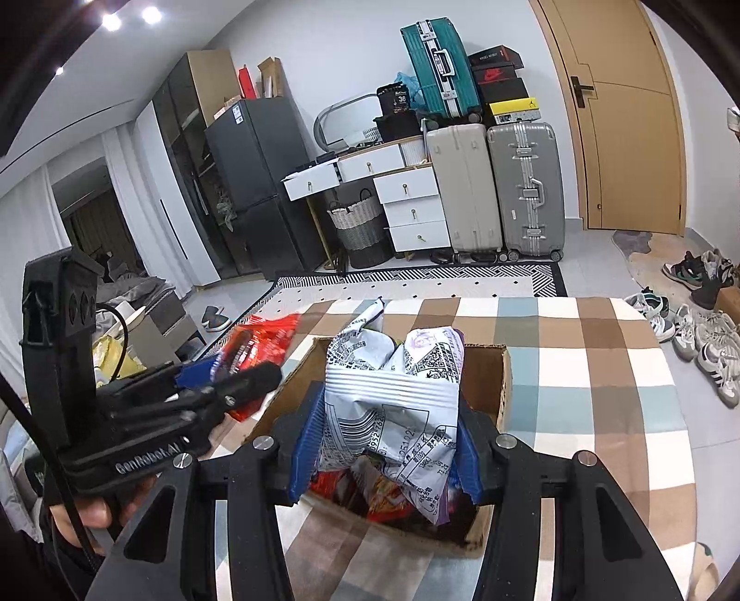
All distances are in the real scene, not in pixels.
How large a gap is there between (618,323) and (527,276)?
127.6 cm

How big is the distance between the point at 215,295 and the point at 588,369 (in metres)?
3.46

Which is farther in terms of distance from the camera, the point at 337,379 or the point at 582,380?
the point at 582,380

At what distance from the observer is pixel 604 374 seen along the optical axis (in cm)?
28.6

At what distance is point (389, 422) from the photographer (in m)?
0.11

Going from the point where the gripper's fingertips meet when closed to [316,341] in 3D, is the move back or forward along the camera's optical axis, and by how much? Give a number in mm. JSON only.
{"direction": "forward", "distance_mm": 201}

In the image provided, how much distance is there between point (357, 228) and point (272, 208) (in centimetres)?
73.7

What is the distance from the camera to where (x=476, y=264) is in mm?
1747

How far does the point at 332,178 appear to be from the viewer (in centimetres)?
168.4

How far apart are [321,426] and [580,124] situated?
2437 millimetres

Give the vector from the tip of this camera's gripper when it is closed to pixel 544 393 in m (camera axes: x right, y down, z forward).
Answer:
(0.197, 0.055, 0.174)

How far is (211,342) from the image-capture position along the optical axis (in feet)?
6.31

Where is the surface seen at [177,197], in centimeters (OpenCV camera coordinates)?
(-245.2, -145.1, 248.1)

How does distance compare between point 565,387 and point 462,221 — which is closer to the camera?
point 565,387

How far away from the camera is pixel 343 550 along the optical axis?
0.21m

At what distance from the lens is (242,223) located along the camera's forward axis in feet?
7.46

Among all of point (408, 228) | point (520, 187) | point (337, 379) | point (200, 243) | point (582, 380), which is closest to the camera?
point (337, 379)

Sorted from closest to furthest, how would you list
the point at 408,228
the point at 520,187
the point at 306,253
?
the point at 520,187, the point at 408,228, the point at 306,253

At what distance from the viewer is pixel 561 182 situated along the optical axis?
1295 mm

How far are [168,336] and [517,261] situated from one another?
7.820 feet

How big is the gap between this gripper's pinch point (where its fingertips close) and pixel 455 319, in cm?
36.9

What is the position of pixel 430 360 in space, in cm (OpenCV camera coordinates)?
(1.8, 1.6, 11.0)

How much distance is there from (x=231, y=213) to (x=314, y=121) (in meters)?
1.18

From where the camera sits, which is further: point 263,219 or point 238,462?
point 263,219

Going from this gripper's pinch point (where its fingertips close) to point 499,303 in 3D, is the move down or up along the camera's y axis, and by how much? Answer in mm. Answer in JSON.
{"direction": "up", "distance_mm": 66}

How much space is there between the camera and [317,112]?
193.2 centimetres

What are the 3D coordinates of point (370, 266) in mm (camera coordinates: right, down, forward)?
(-100, -408, 2178)
